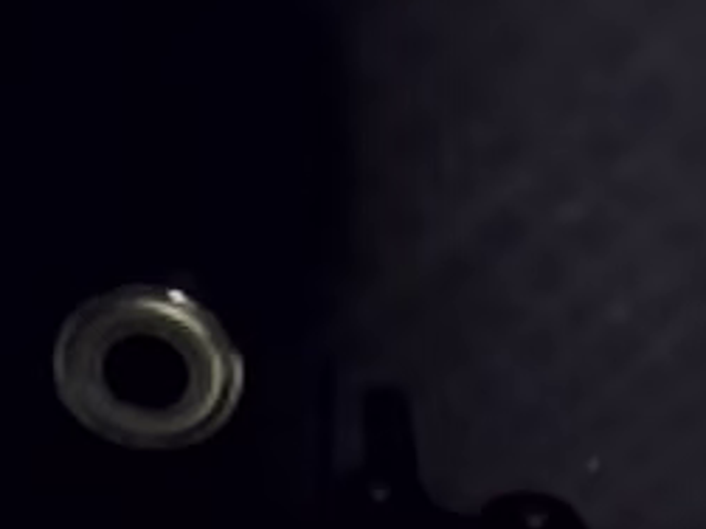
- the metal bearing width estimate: 1.3 inches.
